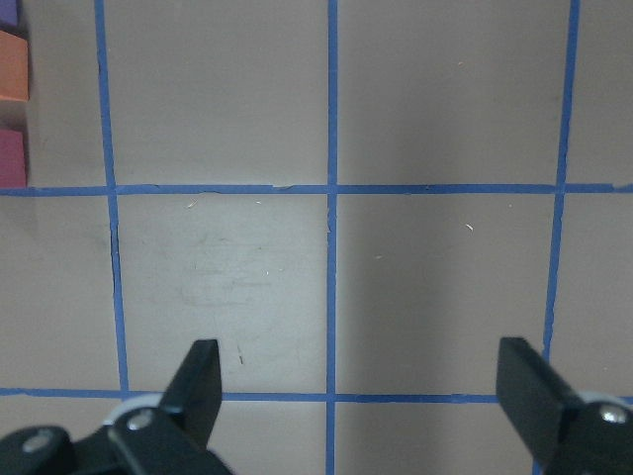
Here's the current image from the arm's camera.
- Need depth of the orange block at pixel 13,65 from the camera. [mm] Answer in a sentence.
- The estimated depth of the orange block at pixel 13,65 from the camera is 464 mm.
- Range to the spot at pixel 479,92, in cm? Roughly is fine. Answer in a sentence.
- Relative to the camera, the spot at pixel 479,92 sits at a depth of 47 cm.
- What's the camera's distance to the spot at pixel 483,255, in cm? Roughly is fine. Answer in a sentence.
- The camera is separated from the spot at pixel 483,255 by 50 cm.
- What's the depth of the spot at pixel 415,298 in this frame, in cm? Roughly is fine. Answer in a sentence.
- Relative to the camera, the spot at pixel 415,298 sits at a depth of 51 cm.
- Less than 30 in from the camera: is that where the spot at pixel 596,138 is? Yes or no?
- yes
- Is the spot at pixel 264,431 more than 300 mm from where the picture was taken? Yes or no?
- yes
